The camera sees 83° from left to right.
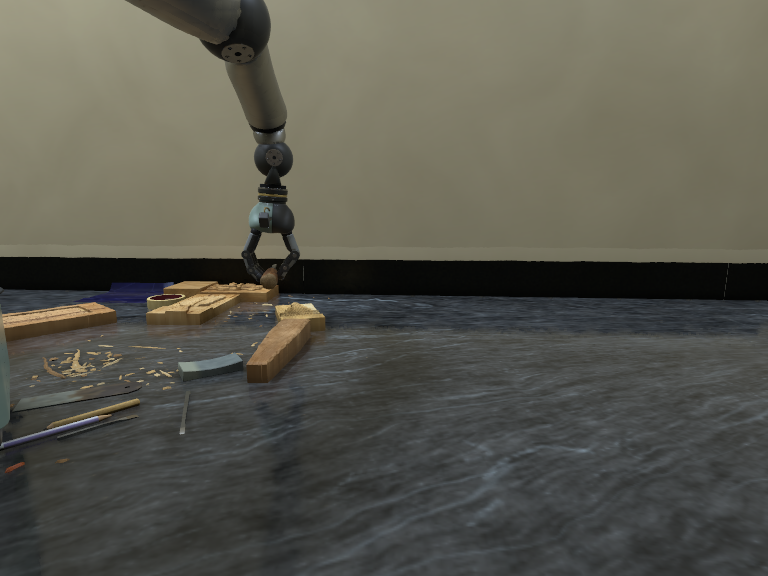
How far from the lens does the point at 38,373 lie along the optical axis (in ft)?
2.221

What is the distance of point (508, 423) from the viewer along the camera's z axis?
0.516 meters

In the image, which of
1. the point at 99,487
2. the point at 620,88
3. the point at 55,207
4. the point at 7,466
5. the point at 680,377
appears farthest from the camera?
the point at 55,207

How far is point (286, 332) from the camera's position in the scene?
0.771m

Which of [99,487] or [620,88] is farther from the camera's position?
[620,88]

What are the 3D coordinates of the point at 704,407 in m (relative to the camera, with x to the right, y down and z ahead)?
(0.410, 0.153, 0.557)

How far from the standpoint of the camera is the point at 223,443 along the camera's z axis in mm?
472

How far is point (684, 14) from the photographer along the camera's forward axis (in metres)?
1.117

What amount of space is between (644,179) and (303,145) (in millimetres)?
952

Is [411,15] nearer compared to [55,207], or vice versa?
[411,15]

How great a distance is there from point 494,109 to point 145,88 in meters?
0.998

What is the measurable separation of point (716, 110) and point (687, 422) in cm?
102.8

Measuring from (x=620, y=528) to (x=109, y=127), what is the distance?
5.005ft

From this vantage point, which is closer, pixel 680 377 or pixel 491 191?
pixel 680 377

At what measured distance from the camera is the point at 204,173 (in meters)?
1.289

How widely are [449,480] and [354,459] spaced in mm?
98

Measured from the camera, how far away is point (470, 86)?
118.8 centimetres

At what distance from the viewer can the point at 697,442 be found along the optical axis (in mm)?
473

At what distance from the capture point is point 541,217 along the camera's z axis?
123.2 centimetres

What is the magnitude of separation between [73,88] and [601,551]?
163.2 cm

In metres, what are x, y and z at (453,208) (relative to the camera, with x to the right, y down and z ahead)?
(0.199, -0.227, 1.248)

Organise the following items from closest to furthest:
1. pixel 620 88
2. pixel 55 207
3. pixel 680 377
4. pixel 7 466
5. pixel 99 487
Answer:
1. pixel 99 487
2. pixel 7 466
3. pixel 680 377
4. pixel 620 88
5. pixel 55 207

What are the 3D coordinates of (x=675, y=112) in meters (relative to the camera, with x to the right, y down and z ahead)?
(0.774, -0.466, 1.158)
